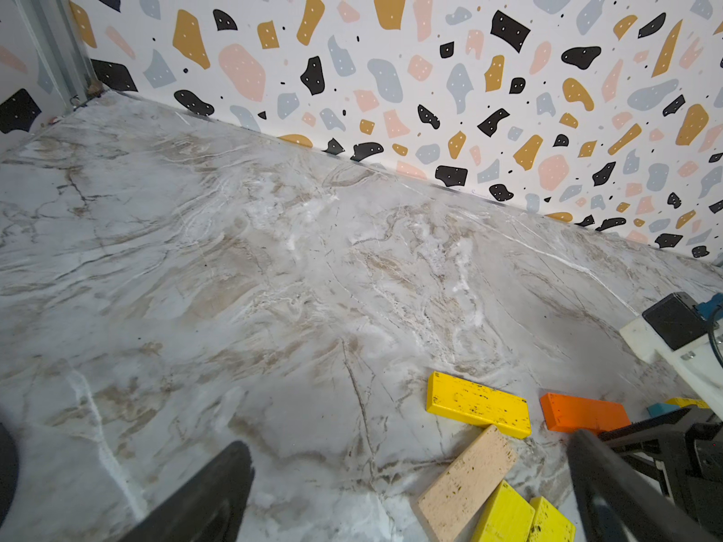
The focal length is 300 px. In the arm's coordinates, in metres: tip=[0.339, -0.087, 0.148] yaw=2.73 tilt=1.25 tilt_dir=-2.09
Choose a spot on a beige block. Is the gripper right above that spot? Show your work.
Beige block: pixel (467, 478)
Spot straight below the gripper: (332, 525)
Error right in the picture ≈ 0.091 m
Error up in the picture ≈ 0.027 m
Picture right, in the arm's axes = (cos(yaw), sin(yaw)) = (cos(2.73), sin(2.73)) = (-0.916, 0.400)
Picture up, in the arm's axes = (-sin(yaw), cos(yaw)) = (-0.400, -0.916)
Move = error right × picture right + error up × picture up = 0.091 × (-0.916, 0.400) + 0.027 × (-0.400, -0.916) = (-0.094, 0.012) m
New position = tip + move = (0.339, -0.087) + (-0.094, 0.012) = (0.245, -0.075) m
Distance to move = √((-0.094)² + 0.012²) = 0.095 m
Lined up (within 0.02 m)? 0.095 ≥ 0.02, so no
